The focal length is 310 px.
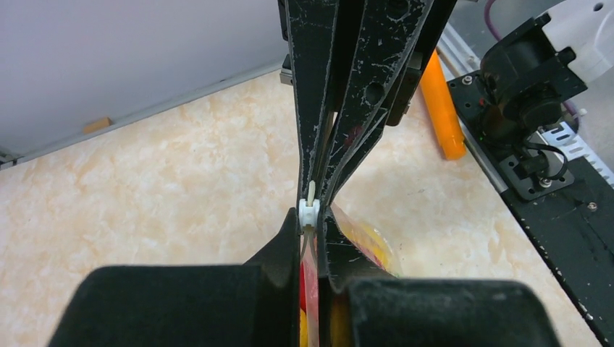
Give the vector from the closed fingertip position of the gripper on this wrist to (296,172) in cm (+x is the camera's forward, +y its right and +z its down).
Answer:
(29.0, -2.2, -2.1)

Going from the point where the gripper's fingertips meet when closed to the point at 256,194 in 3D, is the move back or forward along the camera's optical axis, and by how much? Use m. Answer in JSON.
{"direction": "forward", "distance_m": 0.283}

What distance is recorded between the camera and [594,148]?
15.49 inches

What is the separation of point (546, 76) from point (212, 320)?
13.89 inches

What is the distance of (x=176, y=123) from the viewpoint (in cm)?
50.6

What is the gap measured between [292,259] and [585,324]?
0.394 m

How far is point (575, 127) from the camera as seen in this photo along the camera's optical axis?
1.342ft

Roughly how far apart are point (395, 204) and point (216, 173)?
0.255 m

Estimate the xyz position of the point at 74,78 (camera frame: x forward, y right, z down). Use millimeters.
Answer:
(496, -382, -153)

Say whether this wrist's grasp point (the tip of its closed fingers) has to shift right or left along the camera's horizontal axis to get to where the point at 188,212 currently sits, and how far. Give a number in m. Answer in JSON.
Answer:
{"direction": "left", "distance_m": 0.171}

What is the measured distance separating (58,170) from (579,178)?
0.744 m

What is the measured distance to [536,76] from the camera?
286 mm

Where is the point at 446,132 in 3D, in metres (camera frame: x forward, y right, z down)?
(0.408, 0.176, -0.054)

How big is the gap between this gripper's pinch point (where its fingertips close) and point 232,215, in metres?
0.298

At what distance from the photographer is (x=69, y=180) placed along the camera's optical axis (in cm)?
48.5

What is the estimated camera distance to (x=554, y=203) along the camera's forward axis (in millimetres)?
371

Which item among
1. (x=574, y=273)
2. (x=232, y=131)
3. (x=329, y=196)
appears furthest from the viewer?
(x=232, y=131)

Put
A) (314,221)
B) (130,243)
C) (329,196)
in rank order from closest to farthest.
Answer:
(314,221) → (329,196) → (130,243)

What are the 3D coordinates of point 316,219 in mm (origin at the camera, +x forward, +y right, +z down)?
(129, 2, 19)

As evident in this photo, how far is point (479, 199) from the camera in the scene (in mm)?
390

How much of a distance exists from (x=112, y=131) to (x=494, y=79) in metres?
0.559

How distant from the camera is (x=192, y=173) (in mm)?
460

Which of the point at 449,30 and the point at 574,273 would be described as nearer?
the point at 574,273

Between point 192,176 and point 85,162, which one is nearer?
point 192,176

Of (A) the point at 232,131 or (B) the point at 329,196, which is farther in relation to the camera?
(A) the point at 232,131

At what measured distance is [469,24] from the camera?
1.665 ft

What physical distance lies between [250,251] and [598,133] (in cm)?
47.5
